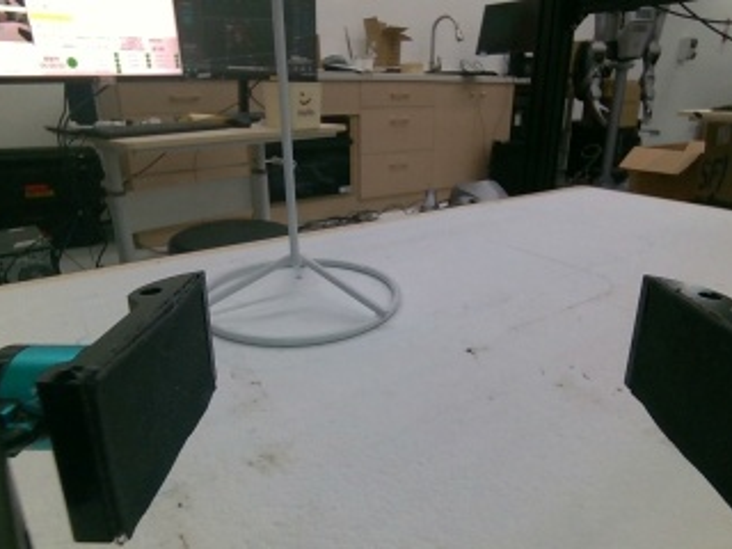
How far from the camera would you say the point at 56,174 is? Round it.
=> 2.4 m.
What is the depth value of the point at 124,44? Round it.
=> 1.5 m.
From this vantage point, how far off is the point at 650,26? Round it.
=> 3.2 m.
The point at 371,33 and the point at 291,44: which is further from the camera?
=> The point at 371,33.
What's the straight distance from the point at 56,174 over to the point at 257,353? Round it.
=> 2.6 m.
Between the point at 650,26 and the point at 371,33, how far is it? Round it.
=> 1.8 m.
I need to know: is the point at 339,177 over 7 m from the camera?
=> No.
